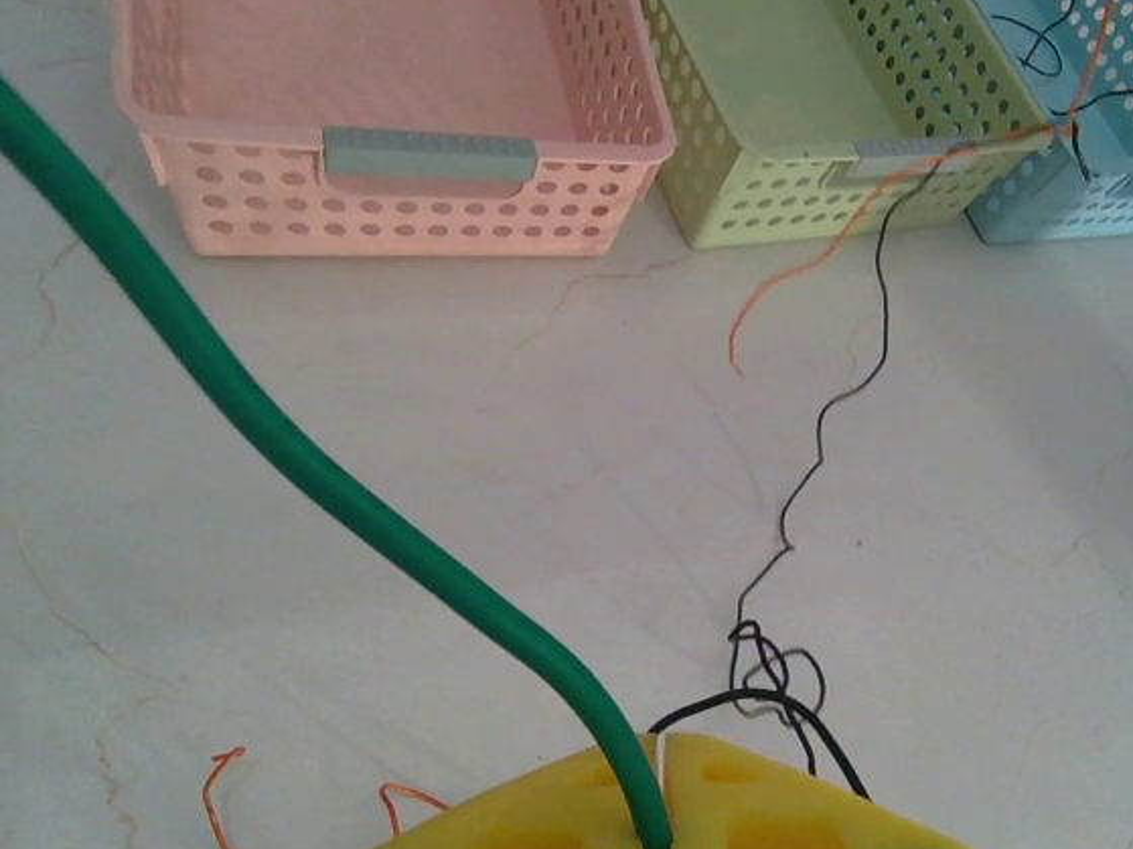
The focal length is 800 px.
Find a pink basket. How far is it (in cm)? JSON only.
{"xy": [361, 167], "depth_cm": 29.5}
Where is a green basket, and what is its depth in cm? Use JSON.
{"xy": [807, 96], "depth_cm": 51.2}
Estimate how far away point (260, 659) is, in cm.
28.7
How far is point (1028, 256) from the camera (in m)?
0.519
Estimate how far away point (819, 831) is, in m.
0.071
